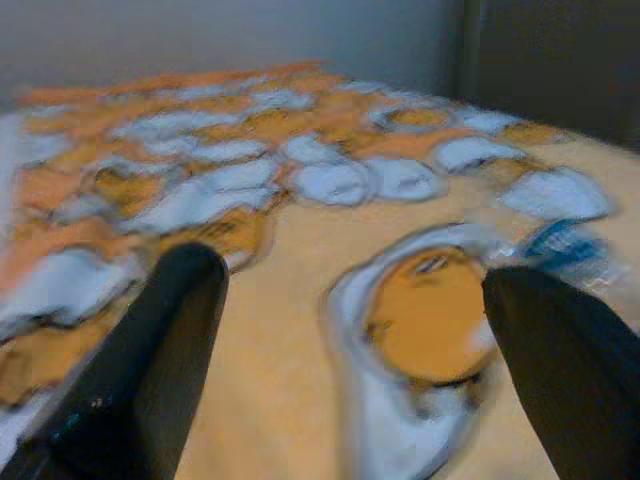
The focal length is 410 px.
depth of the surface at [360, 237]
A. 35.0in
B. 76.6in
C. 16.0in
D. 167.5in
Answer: C. 16.0in
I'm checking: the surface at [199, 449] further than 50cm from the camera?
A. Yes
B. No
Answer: B. No
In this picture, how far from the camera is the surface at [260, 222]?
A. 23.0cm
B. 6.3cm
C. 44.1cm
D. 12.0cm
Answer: C. 44.1cm
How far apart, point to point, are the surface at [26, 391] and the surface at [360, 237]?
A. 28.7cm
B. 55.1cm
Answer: A. 28.7cm
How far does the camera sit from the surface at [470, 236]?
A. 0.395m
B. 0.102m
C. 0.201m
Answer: A. 0.395m
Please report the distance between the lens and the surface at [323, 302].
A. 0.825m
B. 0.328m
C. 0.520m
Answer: B. 0.328m
